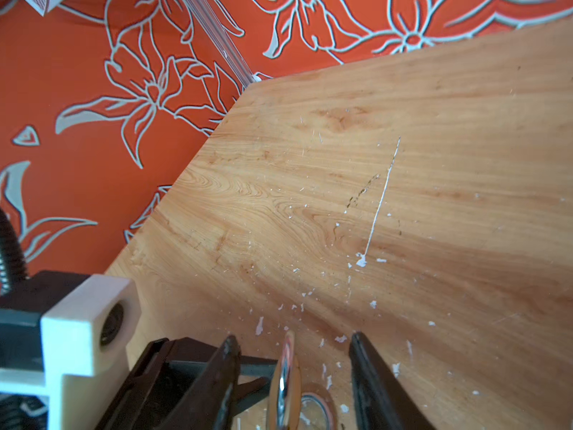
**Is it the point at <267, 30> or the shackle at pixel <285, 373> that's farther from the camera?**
the point at <267, 30>

